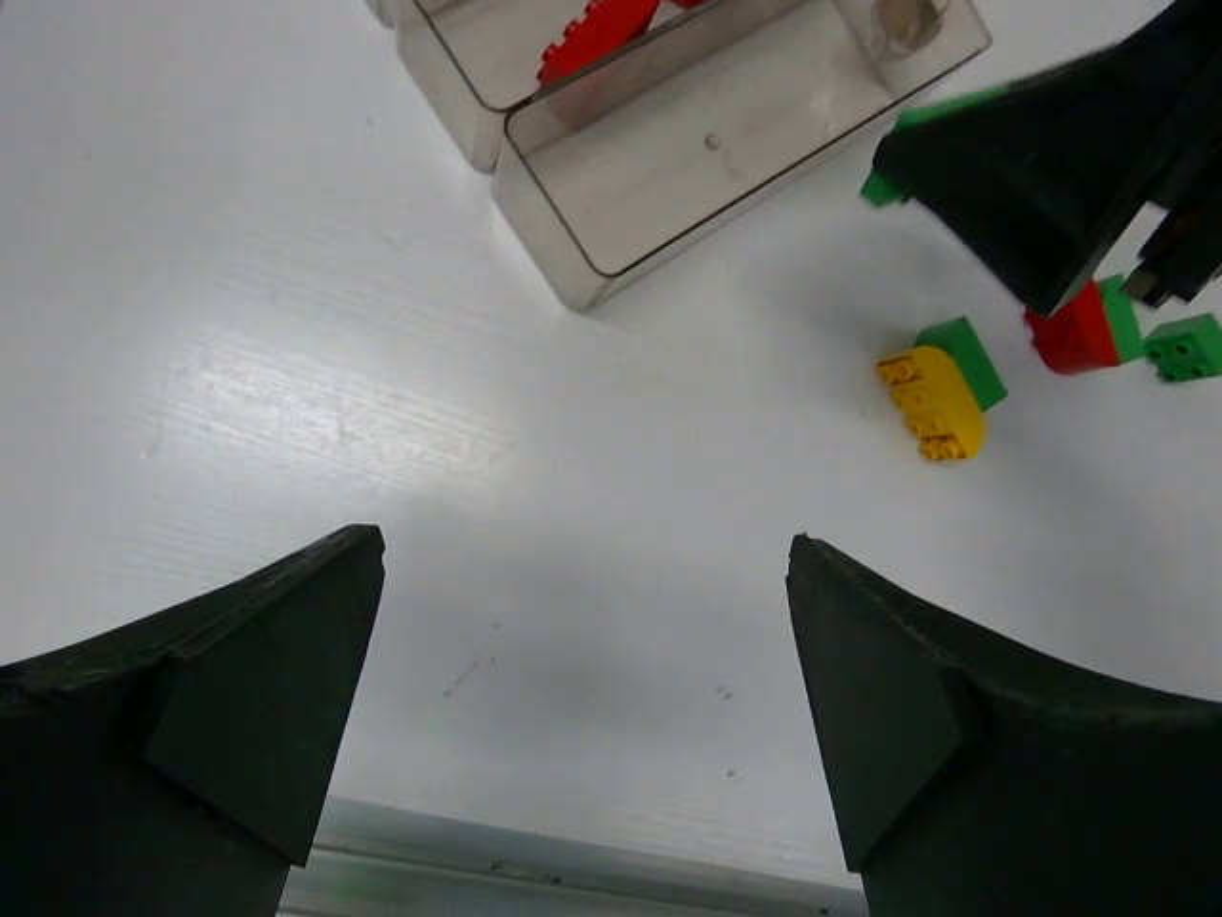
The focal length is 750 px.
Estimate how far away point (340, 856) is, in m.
0.330
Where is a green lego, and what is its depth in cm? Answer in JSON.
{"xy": [1186, 348], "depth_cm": 41.7}
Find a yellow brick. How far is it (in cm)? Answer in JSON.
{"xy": [927, 383], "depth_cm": 37.2}
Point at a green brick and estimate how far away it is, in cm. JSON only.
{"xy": [951, 335], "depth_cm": 37.6}
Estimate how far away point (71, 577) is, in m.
0.306
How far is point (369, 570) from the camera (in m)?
0.144
